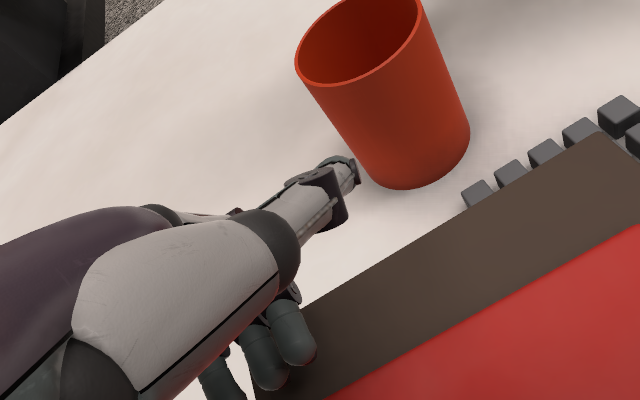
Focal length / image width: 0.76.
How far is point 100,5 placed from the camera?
12.676 feet

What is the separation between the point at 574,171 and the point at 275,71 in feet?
1.565

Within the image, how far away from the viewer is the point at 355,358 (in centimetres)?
19.6

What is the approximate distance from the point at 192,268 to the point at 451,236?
0.450ft

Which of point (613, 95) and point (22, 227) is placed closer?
point (613, 95)

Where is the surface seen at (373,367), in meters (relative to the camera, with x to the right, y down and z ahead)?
(0.021, 0.065, 0.191)

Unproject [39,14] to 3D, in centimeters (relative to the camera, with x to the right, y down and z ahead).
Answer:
(-189.3, -125.2, 331.2)

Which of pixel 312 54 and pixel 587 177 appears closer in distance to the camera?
pixel 587 177

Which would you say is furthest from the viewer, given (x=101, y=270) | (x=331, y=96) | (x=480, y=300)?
(x=331, y=96)

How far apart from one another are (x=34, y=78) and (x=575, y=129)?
325.8cm

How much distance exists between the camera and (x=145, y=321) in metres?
0.082

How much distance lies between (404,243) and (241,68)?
1.264 feet

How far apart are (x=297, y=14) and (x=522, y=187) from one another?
1.775ft

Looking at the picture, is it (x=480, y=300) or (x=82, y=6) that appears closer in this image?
(x=480, y=300)

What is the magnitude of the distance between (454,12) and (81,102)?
0.662m

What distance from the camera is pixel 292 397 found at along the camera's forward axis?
20.1cm

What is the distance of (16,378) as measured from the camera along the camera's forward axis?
63 millimetres

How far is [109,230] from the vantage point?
101 mm

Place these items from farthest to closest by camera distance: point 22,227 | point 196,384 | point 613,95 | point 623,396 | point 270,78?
point 22,227
point 270,78
point 196,384
point 613,95
point 623,396

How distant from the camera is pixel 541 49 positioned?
432mm

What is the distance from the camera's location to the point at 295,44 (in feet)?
2.069

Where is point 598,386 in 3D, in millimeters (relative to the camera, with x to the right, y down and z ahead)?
(84, 56, 149)

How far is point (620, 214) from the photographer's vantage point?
0.582 feet
